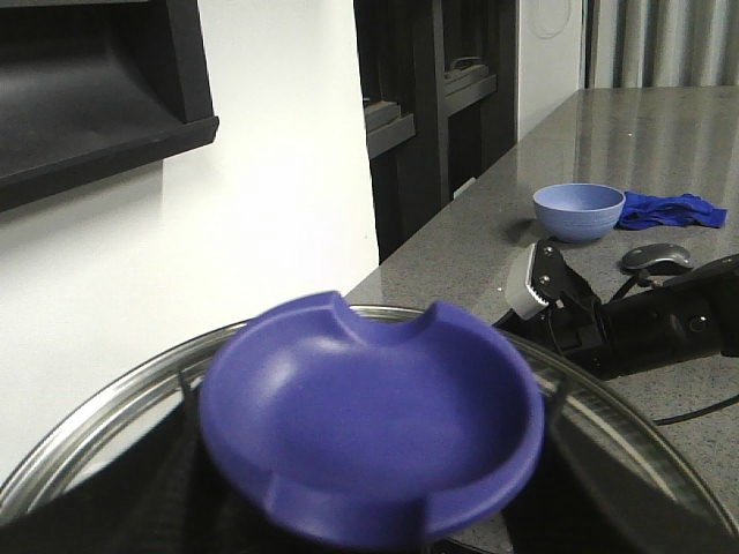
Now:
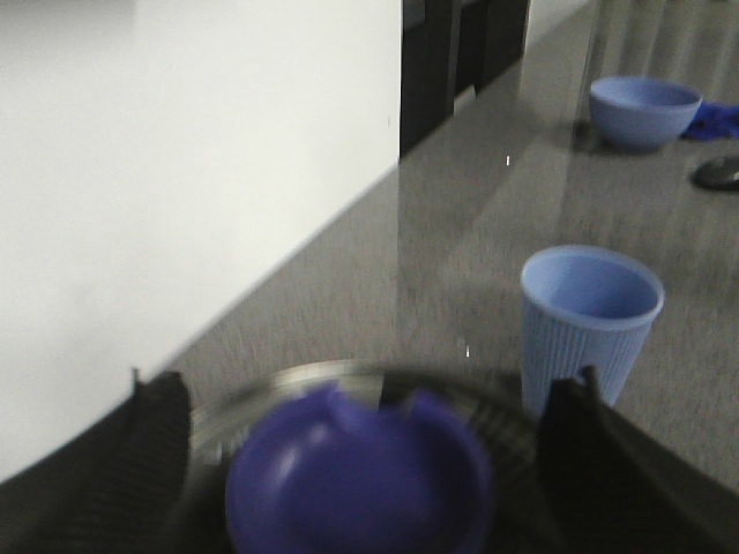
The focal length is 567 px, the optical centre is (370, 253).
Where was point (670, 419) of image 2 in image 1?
hidden
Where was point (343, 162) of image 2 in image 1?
[326, 273]
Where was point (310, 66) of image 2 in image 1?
[290, 209]
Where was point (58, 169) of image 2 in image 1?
[110, 309]
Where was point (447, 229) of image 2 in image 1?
hidden
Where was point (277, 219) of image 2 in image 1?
hidden
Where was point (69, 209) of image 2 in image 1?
[117, 334]
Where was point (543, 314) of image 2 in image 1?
hidden
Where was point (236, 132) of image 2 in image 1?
[233, 265]
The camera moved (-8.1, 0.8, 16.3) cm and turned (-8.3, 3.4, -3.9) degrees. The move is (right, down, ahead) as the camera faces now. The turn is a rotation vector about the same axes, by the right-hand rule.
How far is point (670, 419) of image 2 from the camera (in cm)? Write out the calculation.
Match in image 1: hidden, so can't triangulate
Depth: about 40.6 cm
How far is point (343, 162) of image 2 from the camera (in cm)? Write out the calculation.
Match in image 1: (326, 273)
Lens distortion: small
With the camera's turn undone = (326, 273) rotated by (8.3, -3.4, 3.9) degrees = (293, 186)
Shift in x = 293 - 343 = -50 px
Pixels from centre = 293 - 370 = -77 px
Depth = (focal length * move right - pixels from centre * move ahead) / shift = (567 * (-8.1) - (-77) * 16.3) / (-50) = (-4592.7 - (-1255.1)) / (-50) = -3337.6 / (-50) = 66.8 cm
